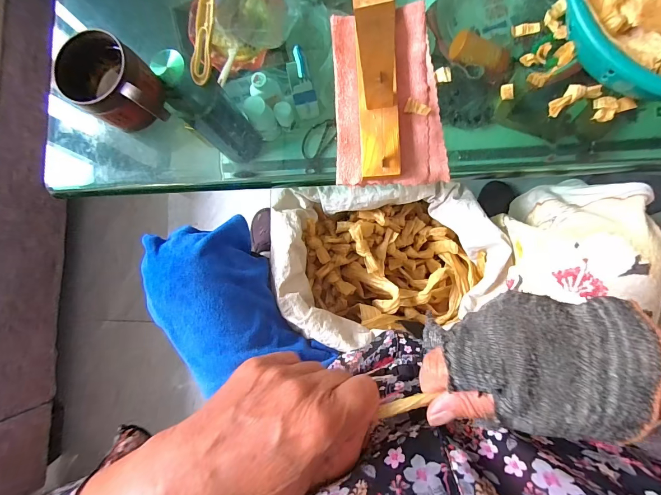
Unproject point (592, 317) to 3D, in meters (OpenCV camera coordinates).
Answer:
(0.141, 0.038, 0.177)

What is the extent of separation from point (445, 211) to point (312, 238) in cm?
20.9

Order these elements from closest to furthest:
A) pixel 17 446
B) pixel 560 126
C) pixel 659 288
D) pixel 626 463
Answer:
pixel 626 463, pixel 659 288, pixel 560 126, pixel 17 446

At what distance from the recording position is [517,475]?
0.18 meters

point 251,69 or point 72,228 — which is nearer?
point 251,69

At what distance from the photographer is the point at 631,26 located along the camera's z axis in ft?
1.03

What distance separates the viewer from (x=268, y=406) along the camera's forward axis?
17.8 cm

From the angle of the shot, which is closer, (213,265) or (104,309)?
(213,265)

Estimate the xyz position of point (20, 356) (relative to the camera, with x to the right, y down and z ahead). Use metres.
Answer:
(-0.723, 0.254, 0.767)

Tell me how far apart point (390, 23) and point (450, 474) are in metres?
0.32

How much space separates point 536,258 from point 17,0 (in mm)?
1210

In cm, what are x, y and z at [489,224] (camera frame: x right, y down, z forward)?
(22.0, -3.1, 45.3)

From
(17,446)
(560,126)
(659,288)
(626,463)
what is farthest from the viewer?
(17,446)

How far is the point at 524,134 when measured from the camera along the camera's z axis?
27.17 inches

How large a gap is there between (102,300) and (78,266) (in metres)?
0.12

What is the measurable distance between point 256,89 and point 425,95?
1.226 feet

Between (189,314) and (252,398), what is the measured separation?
0.771ft

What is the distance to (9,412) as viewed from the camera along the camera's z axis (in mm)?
729

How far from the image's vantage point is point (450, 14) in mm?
687

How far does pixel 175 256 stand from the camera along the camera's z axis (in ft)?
1.29

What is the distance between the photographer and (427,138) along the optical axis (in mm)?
406

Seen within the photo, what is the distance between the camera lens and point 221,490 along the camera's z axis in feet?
0.51

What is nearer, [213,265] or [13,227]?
[213,265]
